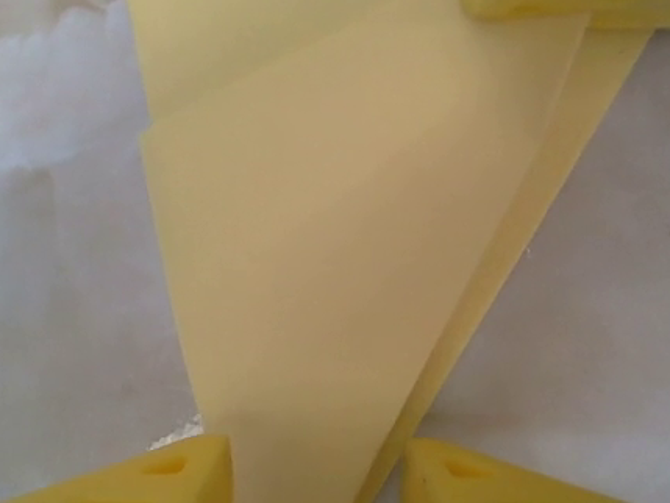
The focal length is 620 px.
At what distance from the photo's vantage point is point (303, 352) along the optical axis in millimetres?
105

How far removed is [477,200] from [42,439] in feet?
0.298

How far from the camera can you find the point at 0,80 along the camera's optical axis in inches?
4.80

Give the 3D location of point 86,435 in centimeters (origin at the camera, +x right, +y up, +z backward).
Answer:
(-4.6, -3.4, -11.3)

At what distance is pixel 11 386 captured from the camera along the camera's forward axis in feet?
0.380

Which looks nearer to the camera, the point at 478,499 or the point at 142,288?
the point at 478,499

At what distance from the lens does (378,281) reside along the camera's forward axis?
0.103 metres

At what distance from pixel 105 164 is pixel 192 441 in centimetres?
5.8

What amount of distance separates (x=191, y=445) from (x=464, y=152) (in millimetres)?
63

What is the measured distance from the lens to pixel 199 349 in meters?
0.109

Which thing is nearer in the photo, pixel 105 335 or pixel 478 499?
pixel 478 499

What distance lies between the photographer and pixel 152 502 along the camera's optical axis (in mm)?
70

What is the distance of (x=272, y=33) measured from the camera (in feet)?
0.365

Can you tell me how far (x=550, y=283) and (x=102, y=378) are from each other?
8.1 cm

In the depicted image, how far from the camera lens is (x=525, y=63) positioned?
0.102 metres

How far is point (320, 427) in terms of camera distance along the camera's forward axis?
0.103m

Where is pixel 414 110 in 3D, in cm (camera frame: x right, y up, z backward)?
(1.3, 2.4, -10.5)

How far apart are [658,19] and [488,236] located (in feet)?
0.128

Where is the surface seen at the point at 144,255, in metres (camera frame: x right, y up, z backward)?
(-0.036, -0.001, -0.114)
